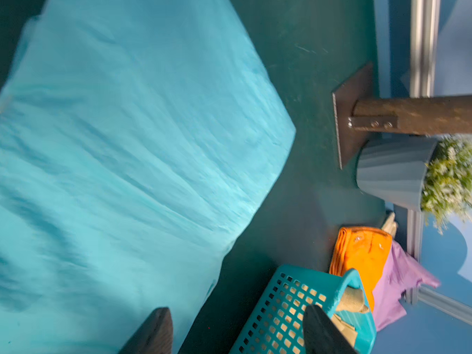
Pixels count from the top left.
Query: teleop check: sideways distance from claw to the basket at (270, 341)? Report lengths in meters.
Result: right: 0.037
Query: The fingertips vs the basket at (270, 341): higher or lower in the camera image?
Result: Higher.
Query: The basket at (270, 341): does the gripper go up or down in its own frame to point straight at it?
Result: down
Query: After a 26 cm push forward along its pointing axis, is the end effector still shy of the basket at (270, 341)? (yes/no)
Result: No.
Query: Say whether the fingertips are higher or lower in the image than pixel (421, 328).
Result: Higher.
